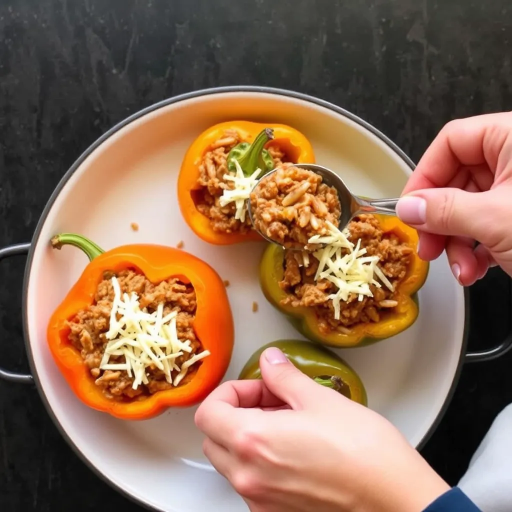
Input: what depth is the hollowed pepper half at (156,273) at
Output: around 17.6 in
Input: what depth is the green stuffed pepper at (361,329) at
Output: around 17.6 in
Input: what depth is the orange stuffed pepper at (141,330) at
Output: around 16.9 in
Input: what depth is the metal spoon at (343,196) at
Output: around 17.4 in
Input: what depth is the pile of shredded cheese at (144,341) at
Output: around 16.8 in
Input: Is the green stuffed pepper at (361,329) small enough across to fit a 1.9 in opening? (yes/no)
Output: no
